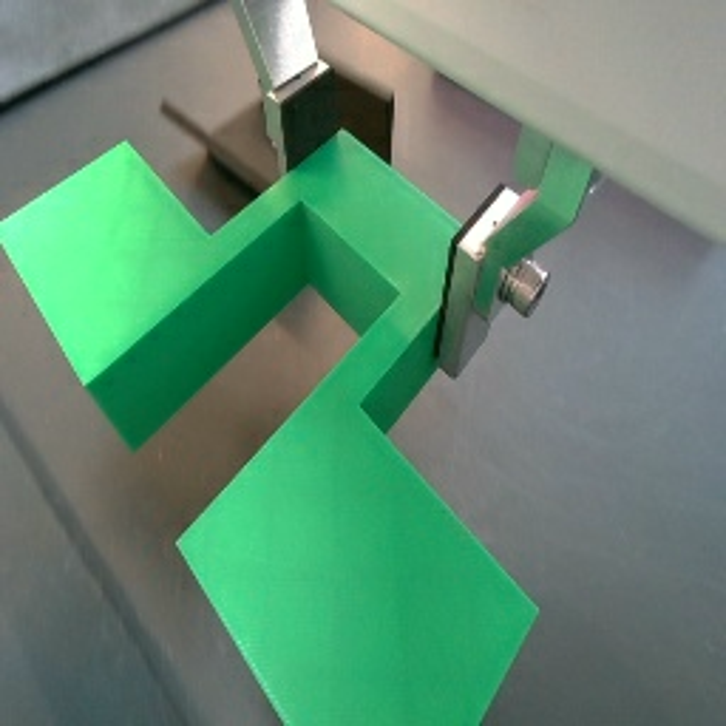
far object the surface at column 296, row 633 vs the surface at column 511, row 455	the surface at column 511, row 455
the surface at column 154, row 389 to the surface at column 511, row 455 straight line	15.3 cm
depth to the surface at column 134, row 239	14.6 cm
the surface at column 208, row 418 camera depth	21.4 cm
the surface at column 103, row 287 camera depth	13.7 cm
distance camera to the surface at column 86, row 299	13.5 cm
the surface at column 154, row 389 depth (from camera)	14.3 cm
